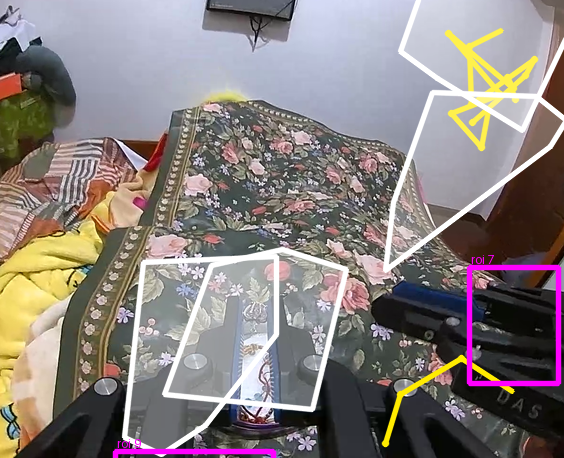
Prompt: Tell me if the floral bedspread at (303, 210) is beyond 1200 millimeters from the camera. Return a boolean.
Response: false

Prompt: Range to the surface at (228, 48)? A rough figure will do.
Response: The camera is separated from the surface at (228, 48) by 1168 millimeters.

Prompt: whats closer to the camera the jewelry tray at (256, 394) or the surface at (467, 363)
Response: The nearer to the camera, of the jewelry tray at (256, 394) and the surface at (467, 363), is the surface at (467, 363).

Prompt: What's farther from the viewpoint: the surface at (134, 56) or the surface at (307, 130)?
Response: From the camera's viewpoint, the farther of the surface at (134, 56) and the surface at (307, 130) is the surface at (134, 56).

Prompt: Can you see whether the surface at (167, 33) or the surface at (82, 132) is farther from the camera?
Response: Between the surface at (167, 33) and the surface at (82, 132), the one lying at greater depth is the surface at (82, 132).

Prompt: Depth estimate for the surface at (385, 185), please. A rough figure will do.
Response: From where the picture was taken, the surface at (385, 185) is about 763 millimeters away.

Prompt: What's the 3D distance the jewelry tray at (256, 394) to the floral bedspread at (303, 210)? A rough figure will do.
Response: The straight-line distance between the jewelry tray at (256, 394) and the floral bedspread at (303, 210) is 353 millimeters.

